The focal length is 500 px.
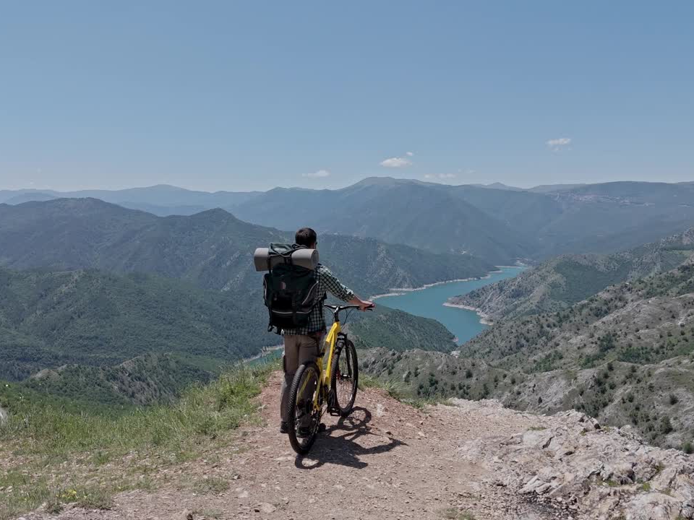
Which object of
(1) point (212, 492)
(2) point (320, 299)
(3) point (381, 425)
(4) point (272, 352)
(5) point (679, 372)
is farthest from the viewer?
(5) point (679, 372)

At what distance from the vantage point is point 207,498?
6503 mm

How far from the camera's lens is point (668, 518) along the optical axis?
637 centimetres

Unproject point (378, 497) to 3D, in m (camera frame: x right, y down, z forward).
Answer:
(0.42, 3.20, 6.73)

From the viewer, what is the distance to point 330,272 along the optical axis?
26.9ft

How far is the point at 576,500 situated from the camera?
6985 mm

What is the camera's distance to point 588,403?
78.4 meters

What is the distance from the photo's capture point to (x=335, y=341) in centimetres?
846

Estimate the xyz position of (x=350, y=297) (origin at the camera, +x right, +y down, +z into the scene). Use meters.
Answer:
(0.06, 0.64, 8.28)

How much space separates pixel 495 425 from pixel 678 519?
540cm

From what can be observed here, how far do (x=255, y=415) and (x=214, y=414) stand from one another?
79 centimetres

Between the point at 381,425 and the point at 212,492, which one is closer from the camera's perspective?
the point at 212,492

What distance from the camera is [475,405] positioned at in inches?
616

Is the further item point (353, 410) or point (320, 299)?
point (353, 410)

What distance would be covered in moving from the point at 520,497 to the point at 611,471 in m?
1.45

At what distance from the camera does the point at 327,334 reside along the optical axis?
28.0 ft

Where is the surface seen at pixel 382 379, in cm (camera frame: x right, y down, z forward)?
(95, 319, 1329)

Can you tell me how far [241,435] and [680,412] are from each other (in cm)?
7882

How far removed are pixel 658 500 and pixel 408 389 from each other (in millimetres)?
7851

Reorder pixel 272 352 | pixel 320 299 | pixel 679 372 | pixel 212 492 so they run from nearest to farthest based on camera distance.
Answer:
pixel 212 492 < pixel 320 299 < pixel 272 352 < pixel 679 372

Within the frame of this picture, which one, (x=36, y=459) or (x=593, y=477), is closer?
(x=593, y=477)

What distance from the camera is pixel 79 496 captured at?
6.56m

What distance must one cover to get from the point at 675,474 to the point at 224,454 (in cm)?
679
